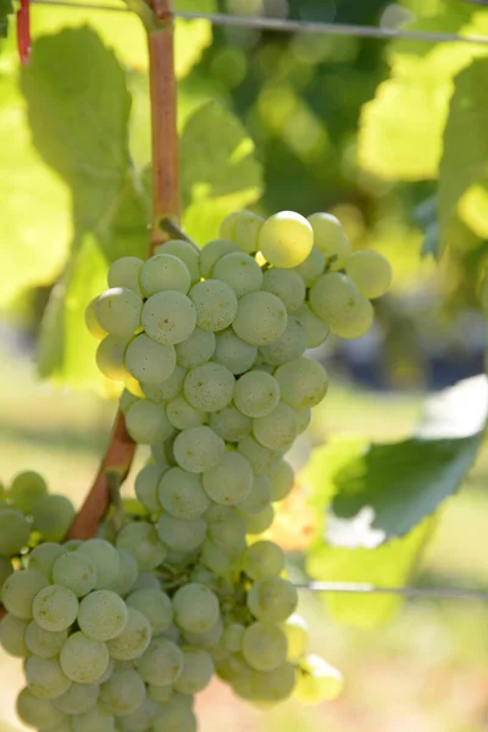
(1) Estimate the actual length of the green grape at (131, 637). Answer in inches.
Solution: 0.5 in
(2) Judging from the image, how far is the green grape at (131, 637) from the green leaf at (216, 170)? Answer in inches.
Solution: 6.7 in
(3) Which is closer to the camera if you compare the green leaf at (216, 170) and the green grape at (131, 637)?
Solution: the green grape
